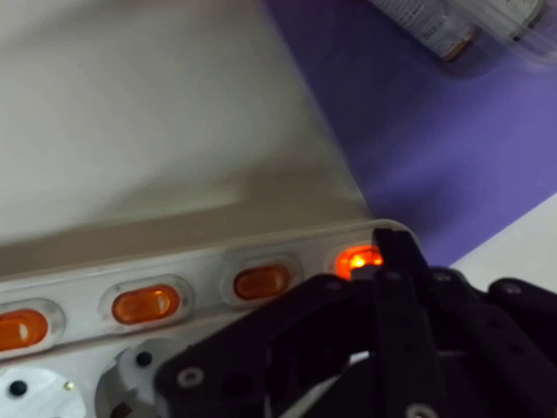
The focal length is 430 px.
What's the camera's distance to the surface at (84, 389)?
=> 15 cm
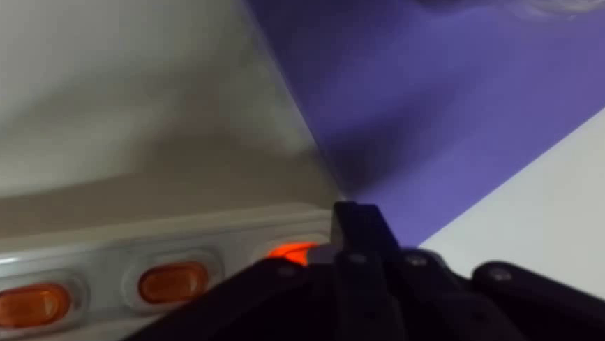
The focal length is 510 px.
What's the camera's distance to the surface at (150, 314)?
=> 16 cm
